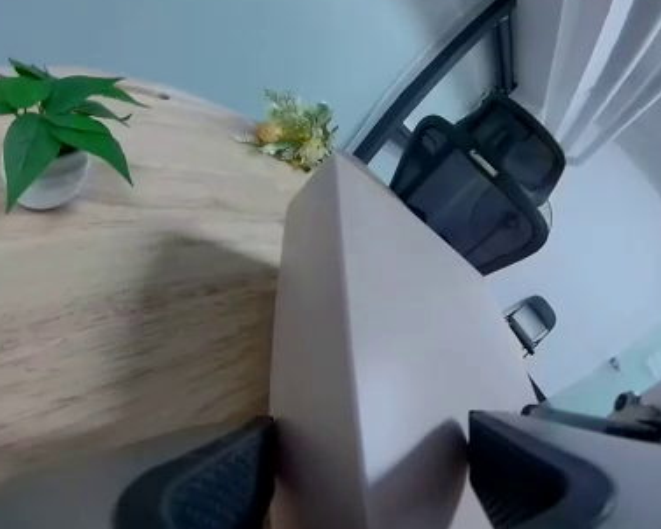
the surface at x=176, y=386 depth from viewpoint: 12.4 cm.
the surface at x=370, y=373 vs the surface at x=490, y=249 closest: The surface at x=370, y=373.
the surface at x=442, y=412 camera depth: 8.4 cm.
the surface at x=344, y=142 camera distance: 125.9 cm.
